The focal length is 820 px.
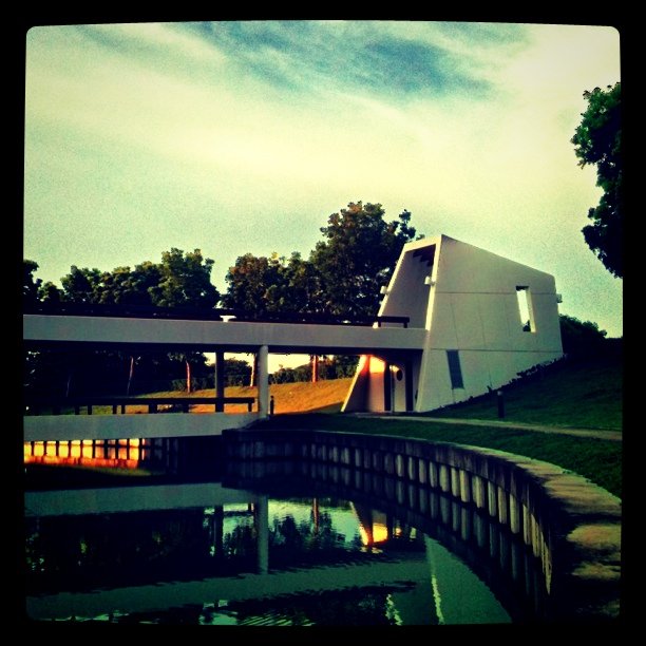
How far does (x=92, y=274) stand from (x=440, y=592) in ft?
168

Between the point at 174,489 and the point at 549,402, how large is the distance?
49.4ft

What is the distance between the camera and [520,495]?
16531mm

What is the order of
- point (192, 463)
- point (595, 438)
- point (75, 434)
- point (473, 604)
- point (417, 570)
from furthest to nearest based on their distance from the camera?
point (192, 463) → point (75, 434) → point (595, 438) → point (417, 570) → point (473, 604)

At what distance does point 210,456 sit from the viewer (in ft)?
125

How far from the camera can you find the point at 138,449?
4375 cm

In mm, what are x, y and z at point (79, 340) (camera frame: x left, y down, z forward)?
(9497, 680, 31891)

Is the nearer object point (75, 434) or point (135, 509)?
point (135, 509)

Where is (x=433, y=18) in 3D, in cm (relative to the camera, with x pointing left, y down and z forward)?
(-99, -272, 731)

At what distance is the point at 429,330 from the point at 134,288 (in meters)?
29.1

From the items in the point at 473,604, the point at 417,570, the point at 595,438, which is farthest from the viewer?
the point at 595,438

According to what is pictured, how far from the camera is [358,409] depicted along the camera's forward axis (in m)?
42.8

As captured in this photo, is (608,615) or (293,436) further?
(293,436)

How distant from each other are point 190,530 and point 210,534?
2.46 feet

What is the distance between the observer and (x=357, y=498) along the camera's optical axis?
1043 inches

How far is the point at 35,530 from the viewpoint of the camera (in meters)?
21.7

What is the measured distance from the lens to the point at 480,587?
48.8ft

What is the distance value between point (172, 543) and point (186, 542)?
33 cm

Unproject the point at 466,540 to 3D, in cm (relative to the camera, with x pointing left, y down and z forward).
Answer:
(-337, 514, 1925)

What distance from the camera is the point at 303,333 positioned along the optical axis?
36.4 metres

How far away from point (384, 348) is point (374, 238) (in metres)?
20.1

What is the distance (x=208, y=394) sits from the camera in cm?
5653

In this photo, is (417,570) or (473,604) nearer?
(473,604)
